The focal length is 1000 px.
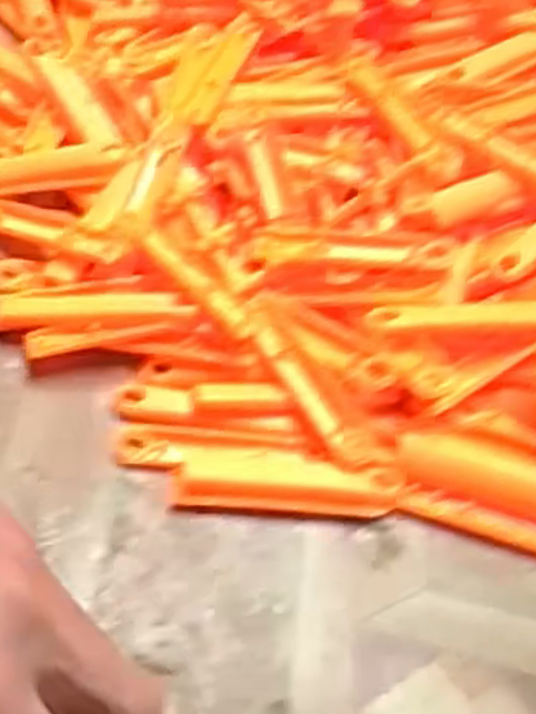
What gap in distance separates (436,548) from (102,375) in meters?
0.135

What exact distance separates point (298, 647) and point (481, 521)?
0.081m

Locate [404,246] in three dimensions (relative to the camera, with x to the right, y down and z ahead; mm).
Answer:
(51, -41, 385)

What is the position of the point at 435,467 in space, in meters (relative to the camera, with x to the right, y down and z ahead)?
(0.058, 0.039, 0.357)

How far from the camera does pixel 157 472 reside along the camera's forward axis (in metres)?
0.347

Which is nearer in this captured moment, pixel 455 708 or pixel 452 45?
pixel 455 708

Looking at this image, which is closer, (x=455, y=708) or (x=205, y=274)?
(x=455, y=708)

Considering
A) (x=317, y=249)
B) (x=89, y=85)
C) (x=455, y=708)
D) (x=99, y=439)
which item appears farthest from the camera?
(x=89, y=85)

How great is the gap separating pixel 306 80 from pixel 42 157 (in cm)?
11.8

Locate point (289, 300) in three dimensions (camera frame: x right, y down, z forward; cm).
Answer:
(0.8, -2.1, 38.1)

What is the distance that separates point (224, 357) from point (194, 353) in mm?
12

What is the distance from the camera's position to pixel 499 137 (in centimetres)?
41.0

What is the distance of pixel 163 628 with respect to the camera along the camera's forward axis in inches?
12.40

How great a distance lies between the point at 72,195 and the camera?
407mm

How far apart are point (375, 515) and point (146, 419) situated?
8.7cm

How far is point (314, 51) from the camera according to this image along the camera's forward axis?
1.482 ft

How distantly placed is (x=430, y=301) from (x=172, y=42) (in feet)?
0.575

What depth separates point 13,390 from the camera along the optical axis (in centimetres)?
36.4

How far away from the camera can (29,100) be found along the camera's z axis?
0.438m

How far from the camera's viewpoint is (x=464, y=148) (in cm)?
40.2

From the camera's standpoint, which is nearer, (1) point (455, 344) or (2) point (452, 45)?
(1) point (455, 344)

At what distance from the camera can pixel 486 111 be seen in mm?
417

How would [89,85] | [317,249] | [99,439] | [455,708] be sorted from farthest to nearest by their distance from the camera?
1. [89,85]
2. [317,249]
3. [99,439]
4. [455,708]
